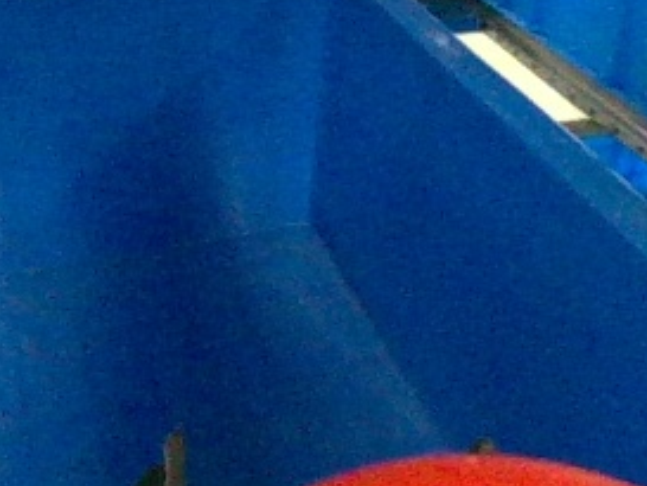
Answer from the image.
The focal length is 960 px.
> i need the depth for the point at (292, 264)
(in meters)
0.563 m.
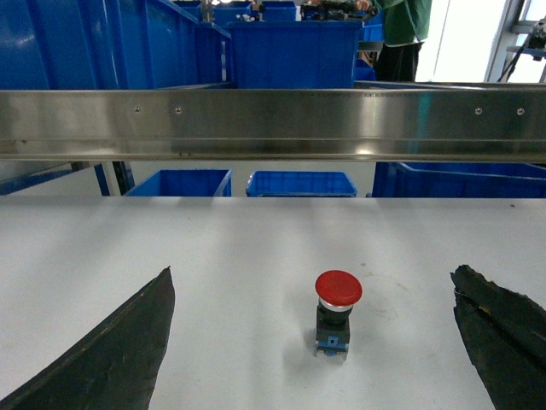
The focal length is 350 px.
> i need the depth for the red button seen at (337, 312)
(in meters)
0.283 m.
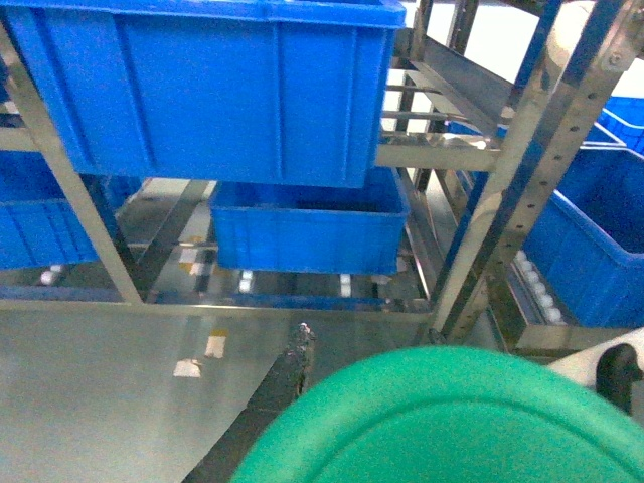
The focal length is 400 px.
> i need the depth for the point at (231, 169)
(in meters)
0.430 m.
